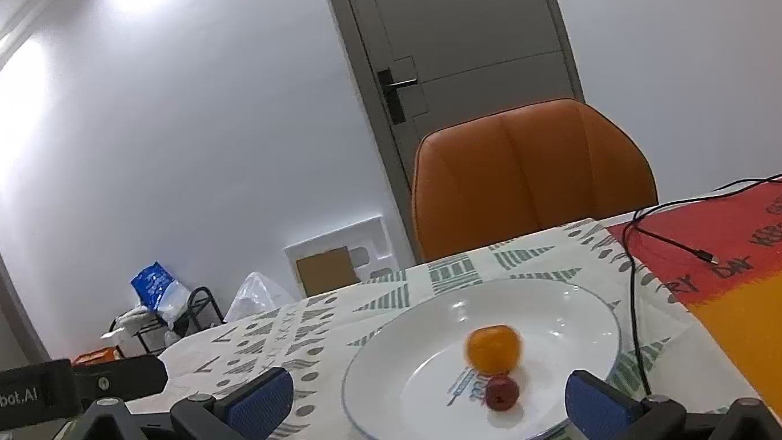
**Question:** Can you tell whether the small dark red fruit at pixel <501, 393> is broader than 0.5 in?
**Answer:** Yep.

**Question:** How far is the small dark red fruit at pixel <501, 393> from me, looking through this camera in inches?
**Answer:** 10.9 in.

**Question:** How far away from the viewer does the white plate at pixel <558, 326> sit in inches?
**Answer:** 13.0 in.

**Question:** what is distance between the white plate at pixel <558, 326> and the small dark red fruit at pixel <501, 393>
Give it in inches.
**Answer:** 3.4 in.

